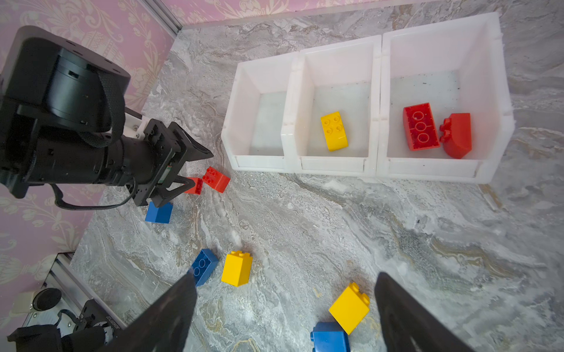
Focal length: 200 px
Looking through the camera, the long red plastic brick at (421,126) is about 28.2 centimetres away.
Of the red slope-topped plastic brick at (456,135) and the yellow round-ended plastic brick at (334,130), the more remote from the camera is the yellow round-ended plastic brick.
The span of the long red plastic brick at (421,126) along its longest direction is 6.2 centimetres.
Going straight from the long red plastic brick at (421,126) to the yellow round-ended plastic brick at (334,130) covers 12.0 centimetres.
